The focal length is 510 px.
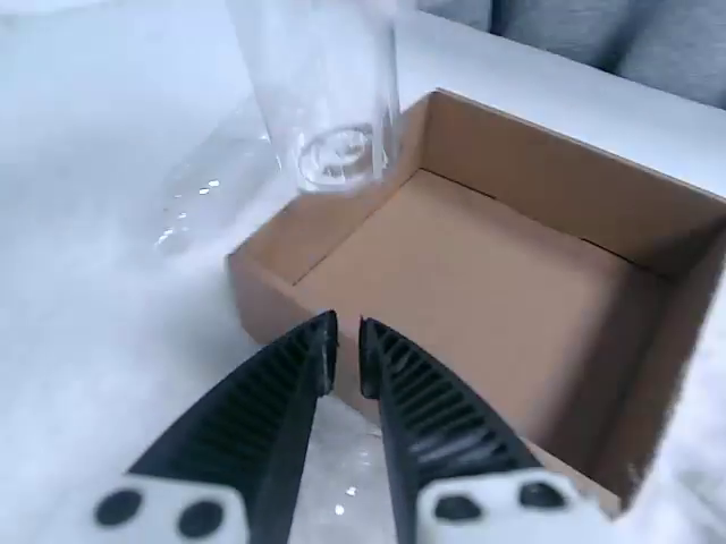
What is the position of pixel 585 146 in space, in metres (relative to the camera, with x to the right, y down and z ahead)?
(0.106, -0.063, 0.258)

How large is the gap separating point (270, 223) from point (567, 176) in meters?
0.160

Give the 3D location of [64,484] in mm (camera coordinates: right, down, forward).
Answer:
(-120, 82, 198)

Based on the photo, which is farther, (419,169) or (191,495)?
(419,169)

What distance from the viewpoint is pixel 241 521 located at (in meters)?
0.074

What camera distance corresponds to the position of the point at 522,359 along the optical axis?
0.783 feet

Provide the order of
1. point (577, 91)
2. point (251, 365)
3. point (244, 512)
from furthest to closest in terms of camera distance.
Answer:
point (577, 91) → point (251, 365) → point (244, 512)

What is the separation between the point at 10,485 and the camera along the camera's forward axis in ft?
0.646

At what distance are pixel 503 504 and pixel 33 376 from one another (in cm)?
23.0

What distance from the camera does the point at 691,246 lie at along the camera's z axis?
0.816 ft

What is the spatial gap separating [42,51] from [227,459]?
48.9 centimetres

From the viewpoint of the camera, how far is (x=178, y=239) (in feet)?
0.953

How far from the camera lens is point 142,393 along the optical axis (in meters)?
0.225

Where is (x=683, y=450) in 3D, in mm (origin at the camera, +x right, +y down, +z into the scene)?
(128, 74, 213)

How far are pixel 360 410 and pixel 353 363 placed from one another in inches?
1.16

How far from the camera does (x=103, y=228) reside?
0.968 ft

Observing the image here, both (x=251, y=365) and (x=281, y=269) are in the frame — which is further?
(x=281, y=269)

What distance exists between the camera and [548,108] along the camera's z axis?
0.397m

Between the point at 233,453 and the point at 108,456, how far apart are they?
149 millimetres

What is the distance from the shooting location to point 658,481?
204mm

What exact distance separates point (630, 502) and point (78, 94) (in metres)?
0.436

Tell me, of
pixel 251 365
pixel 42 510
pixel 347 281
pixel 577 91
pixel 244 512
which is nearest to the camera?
pixel 244 512

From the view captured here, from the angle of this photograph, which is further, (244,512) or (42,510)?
(42,510)
